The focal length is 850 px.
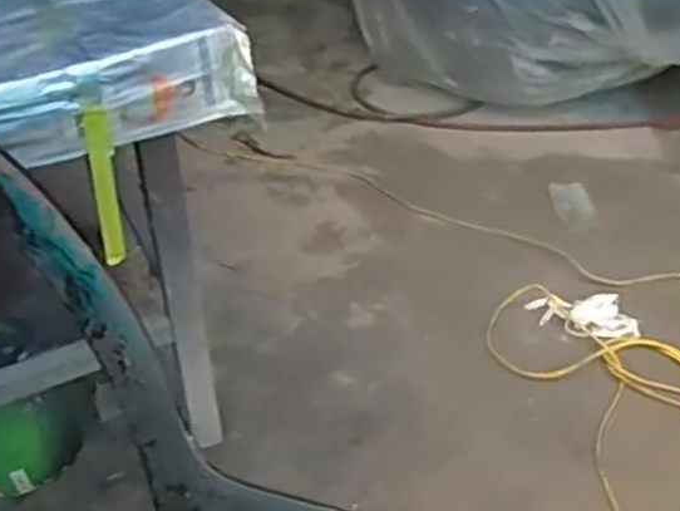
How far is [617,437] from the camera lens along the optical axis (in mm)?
1224

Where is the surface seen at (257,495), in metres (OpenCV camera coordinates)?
(-0.064, 0.188, 0.653)

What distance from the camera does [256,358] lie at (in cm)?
147.0

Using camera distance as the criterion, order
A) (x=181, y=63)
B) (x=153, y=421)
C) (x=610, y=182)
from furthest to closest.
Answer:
(x=610, y=182) > (x=181, y=63) > (x=153, y=421)

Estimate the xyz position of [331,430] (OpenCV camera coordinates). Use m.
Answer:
(-0.012, 0.272, 1.303)

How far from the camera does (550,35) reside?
1990 millimetres

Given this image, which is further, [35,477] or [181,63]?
[35,477]

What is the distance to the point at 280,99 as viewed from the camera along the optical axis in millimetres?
2447

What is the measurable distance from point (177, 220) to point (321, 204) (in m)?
0.87

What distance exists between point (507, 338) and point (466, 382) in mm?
141

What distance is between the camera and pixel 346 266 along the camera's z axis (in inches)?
69.80

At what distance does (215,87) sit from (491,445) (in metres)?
0.67

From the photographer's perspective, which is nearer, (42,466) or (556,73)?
(42,466)

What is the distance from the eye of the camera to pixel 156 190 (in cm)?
106.5

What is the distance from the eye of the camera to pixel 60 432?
4.051 feet

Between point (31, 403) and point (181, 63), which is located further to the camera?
point (31, 403)

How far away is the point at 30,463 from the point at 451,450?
604 mm

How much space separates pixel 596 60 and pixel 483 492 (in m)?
1.25

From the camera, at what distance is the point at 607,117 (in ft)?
7.27

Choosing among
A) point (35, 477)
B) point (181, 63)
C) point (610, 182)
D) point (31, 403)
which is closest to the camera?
point (181, 63)

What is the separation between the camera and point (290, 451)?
1300 mm

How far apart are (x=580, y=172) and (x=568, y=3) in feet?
1.21

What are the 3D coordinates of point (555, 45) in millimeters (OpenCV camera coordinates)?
(504, -480, 2015)
